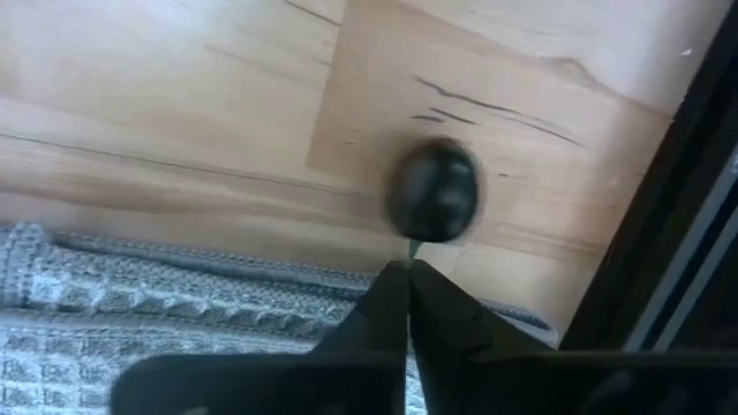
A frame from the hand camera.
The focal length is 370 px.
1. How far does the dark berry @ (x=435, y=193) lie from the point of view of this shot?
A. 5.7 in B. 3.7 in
B
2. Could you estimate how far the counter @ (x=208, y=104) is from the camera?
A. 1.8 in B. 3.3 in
B
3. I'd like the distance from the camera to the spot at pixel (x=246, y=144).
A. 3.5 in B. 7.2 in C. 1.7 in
A
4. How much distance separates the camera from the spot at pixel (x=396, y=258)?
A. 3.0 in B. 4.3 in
B
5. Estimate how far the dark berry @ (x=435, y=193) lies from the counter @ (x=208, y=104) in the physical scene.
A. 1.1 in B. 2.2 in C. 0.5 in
B
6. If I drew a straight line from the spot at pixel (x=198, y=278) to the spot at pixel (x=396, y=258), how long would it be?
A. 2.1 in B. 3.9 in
A
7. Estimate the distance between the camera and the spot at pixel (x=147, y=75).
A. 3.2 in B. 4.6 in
A
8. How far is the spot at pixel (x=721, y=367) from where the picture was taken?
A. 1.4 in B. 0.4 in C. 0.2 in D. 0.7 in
A
